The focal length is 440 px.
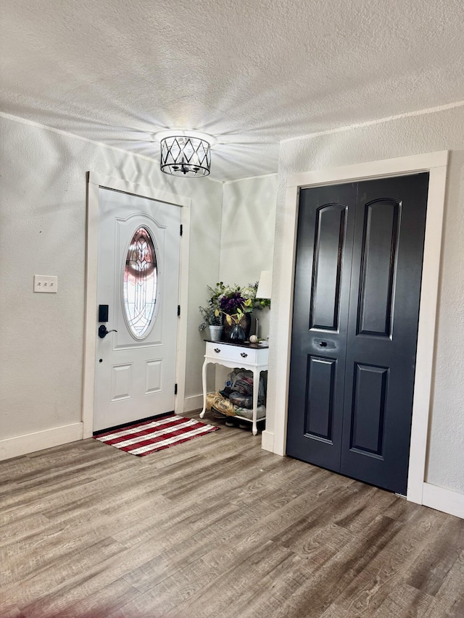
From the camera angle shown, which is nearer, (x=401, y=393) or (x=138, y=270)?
(x=401, y=393)

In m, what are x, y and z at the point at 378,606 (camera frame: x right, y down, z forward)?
(0.61, 1.23, 1.83)

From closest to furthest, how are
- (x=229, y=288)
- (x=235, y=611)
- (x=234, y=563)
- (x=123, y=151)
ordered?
(x=235, y=611) < (x=234, y=563) < (x=123, y=151) < (x=229, y=288)

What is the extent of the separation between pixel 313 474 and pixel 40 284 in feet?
7.98

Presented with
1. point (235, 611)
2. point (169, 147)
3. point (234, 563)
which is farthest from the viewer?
point (169, 147)

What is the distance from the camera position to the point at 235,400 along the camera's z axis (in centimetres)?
414

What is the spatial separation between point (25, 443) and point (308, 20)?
3.21 m

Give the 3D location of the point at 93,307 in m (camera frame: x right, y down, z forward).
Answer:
(-1.14, -0.01, 3.66)

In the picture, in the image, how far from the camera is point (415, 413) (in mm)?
2764

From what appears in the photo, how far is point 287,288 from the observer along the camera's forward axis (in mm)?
3383

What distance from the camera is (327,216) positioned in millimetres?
3205

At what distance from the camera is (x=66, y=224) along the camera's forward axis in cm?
346

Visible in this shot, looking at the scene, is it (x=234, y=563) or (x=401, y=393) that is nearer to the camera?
(x=234, y=563)

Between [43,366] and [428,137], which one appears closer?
[428,137]

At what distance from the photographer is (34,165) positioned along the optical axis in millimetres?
3246

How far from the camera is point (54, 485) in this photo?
2.81 m

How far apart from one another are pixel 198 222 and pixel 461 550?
3472 mm

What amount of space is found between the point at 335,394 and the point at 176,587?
171cm

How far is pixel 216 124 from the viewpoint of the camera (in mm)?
3082

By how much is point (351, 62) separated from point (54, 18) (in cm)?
139

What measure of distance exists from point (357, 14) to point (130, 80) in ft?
4.16

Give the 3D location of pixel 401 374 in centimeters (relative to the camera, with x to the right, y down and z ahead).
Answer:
(109, 42, 284)

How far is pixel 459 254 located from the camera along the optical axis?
2619 millimetres
